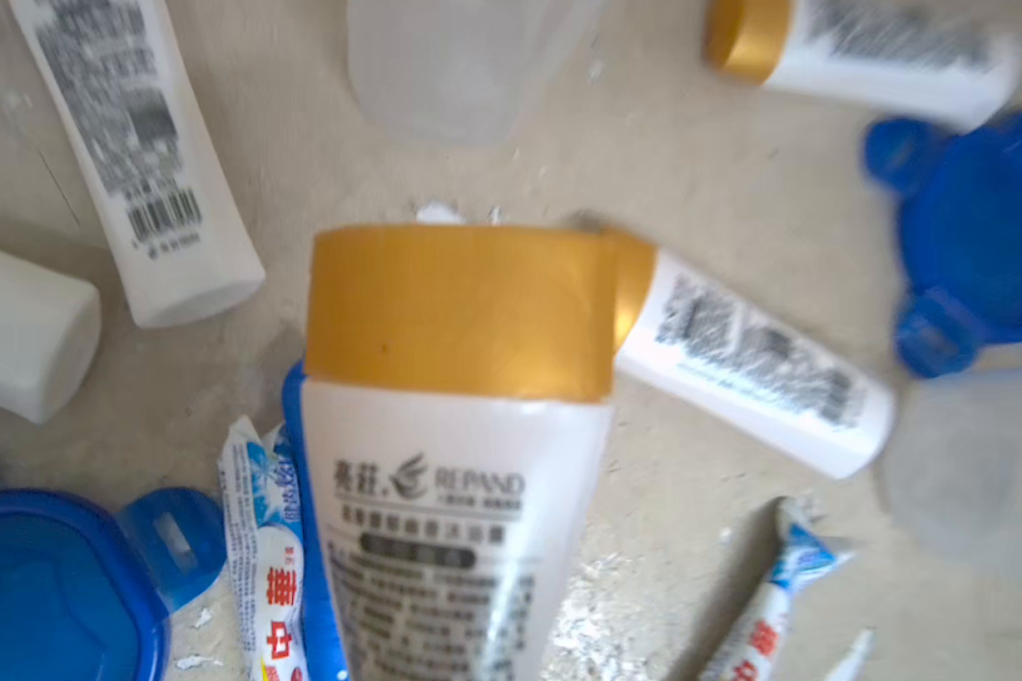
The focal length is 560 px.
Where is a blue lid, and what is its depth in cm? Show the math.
Location: (991, 251)
Endpoints: (962, 135), (997, 343)
Size in pixels = √((997 − 962)² + (343 − 135)²) = 211 px
Real size ≈ 8.2 cm
Depth = focal length × real size ÷ size in pixels = 560 × 8.2 ÷ 211 = 21.8 cm
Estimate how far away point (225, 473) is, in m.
0.173
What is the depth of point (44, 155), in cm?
17.7
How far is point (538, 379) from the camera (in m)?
0.062
